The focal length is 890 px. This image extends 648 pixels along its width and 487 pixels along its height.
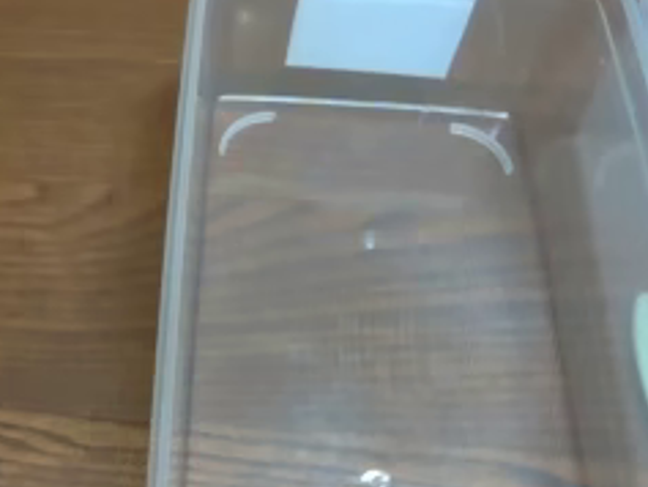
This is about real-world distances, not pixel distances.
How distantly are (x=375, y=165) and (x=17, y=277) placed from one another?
188mm

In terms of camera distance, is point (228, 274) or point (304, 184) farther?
point (304, 184)

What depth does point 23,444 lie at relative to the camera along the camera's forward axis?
1.160ft

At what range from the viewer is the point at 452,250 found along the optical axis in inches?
17.56

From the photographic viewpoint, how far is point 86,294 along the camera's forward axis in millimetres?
398

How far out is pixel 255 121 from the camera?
470 millimetres

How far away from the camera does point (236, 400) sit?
1.254 ft

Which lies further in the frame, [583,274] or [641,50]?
[583,274]

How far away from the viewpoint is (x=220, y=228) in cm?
43.1

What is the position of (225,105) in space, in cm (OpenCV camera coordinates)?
(-5.3, -7.2, 47.0)

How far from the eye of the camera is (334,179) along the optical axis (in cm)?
45.8

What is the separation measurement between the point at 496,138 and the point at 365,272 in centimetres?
11.1

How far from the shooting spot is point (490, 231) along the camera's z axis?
45.6 cm

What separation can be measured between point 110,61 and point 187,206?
0.637ft

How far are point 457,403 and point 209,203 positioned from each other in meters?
0.146

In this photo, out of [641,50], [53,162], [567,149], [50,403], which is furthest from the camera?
[567,149]

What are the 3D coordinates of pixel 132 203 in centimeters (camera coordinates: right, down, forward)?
(-9.4, -2.0, 42.9)

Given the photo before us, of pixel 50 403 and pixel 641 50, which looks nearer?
pixel 50 403

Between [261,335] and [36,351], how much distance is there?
100mm

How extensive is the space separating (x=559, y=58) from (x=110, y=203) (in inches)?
8.76

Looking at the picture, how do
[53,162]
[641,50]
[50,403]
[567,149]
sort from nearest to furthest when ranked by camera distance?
[50,403]
[641,50]
[53,162]
[567,149]

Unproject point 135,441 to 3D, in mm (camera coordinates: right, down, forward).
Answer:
(-78, 83, 363)

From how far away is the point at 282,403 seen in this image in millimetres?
386
